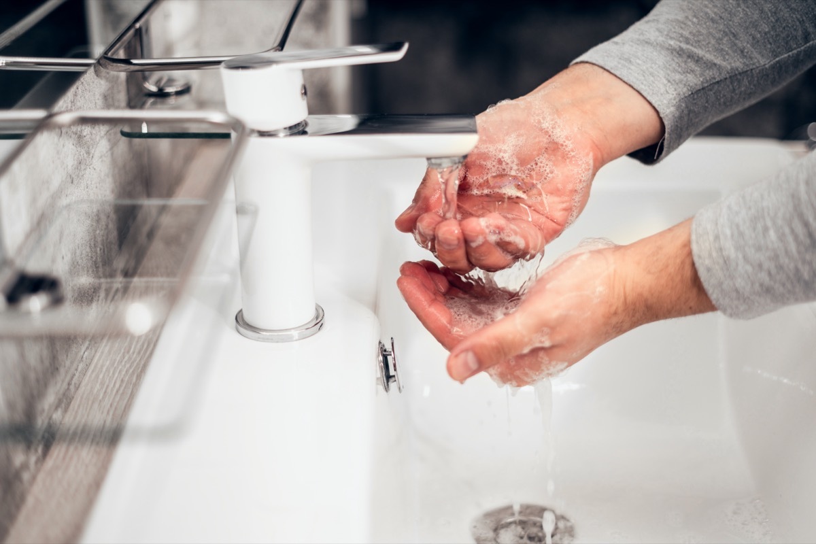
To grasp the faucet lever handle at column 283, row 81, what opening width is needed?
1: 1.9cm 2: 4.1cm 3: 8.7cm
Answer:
2
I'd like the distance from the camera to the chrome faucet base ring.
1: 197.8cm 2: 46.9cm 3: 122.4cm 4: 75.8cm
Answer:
4
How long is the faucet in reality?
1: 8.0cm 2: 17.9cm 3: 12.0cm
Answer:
2
